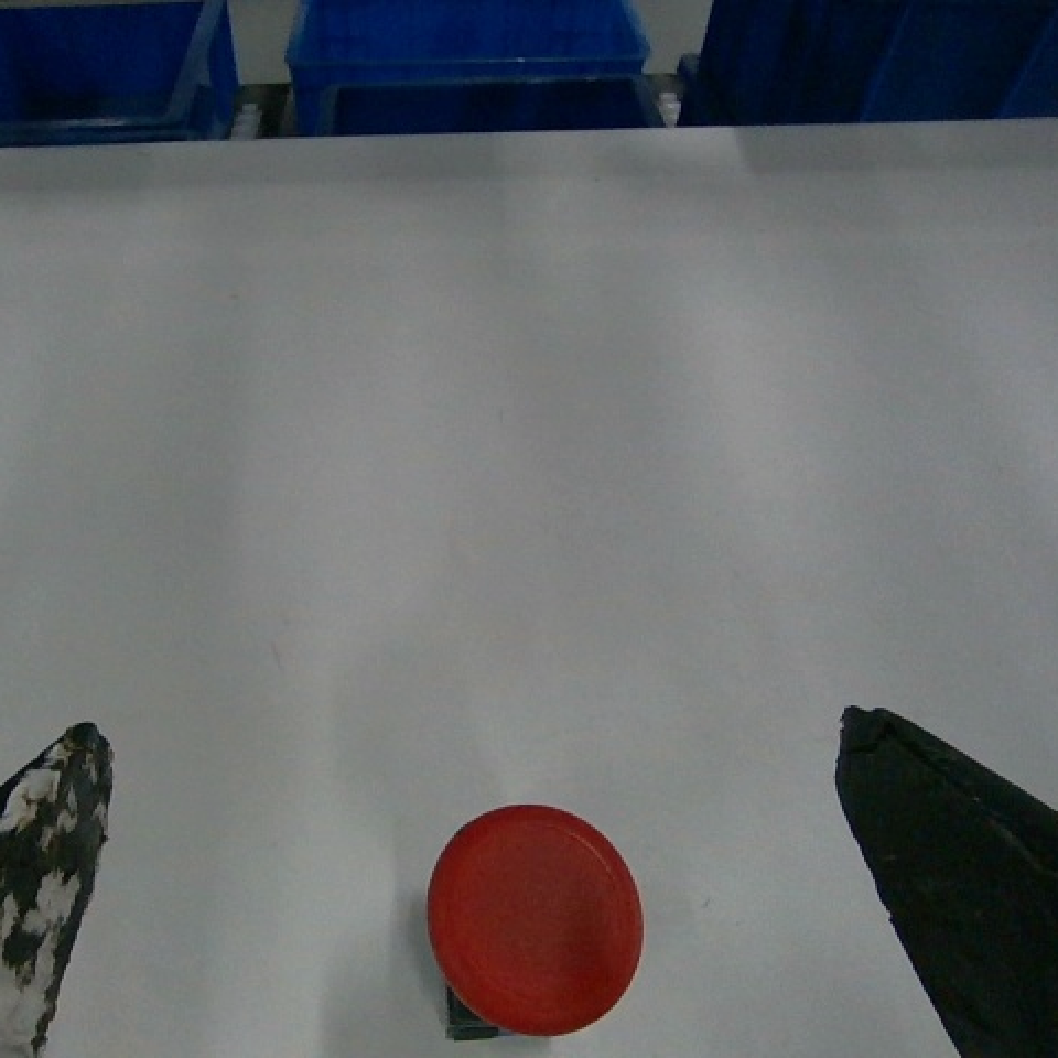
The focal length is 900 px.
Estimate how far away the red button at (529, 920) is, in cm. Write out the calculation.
True size ≈ 3.9 cm
Edges: (428, 924), (642, 917)
Size in pixels = √((642 - 428)² + (924 - 917)²) = 214 px
Depth = focal length · true size / size in pixels = 900 · 3.9 / 214 = 16.4 cm
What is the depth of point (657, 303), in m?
0.352
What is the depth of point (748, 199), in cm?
38.9
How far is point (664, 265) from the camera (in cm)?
36.5
